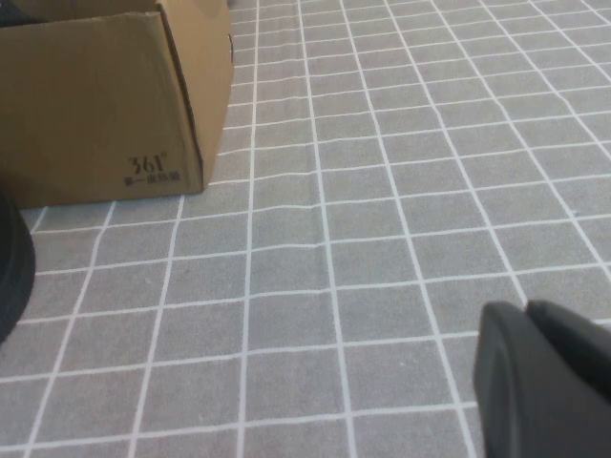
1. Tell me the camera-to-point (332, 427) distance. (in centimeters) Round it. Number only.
25
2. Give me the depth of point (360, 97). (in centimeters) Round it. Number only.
49
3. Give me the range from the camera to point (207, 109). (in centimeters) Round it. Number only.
42
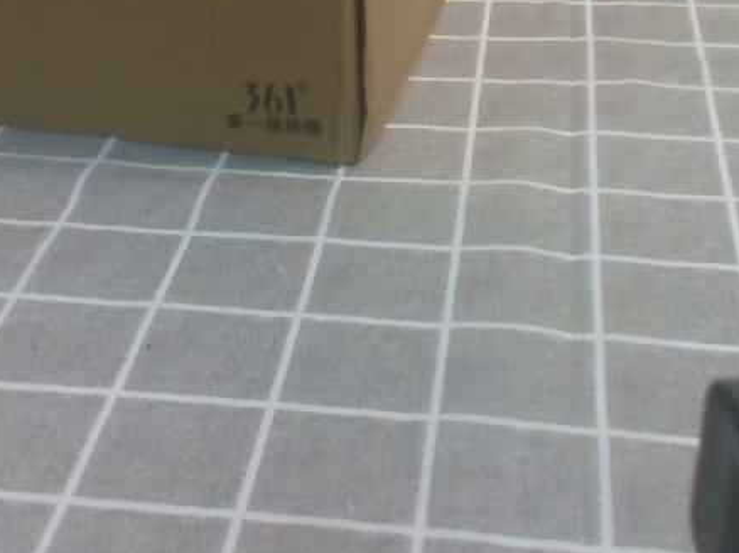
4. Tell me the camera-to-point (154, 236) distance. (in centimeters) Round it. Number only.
36
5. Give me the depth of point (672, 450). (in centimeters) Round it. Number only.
28
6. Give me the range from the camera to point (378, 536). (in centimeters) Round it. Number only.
26
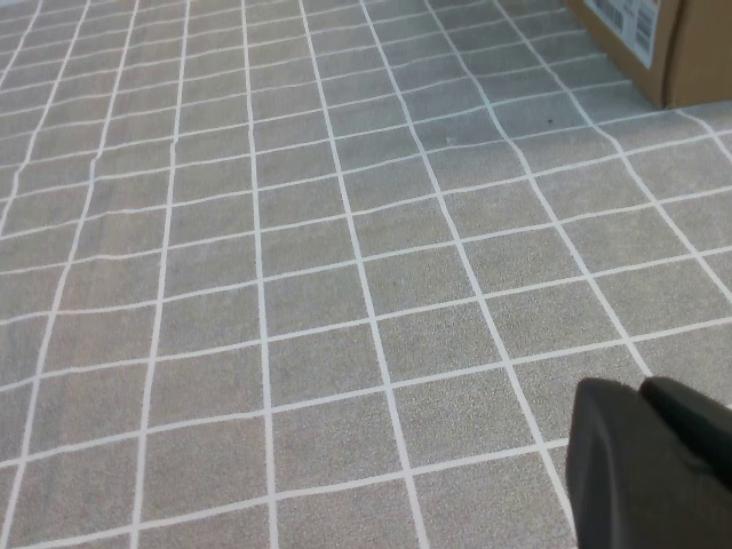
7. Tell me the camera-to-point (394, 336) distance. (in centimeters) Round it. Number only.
29
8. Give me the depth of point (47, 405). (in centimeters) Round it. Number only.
29
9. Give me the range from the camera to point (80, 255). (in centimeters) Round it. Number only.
36
